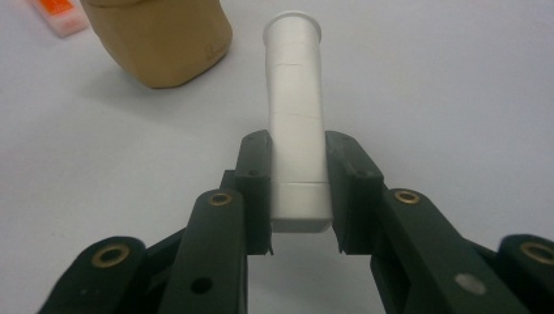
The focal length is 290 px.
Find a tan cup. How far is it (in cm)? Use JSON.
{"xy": [166, 37], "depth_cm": 16.1}
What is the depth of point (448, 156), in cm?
15.4
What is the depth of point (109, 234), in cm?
13.4
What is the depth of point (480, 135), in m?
0.16
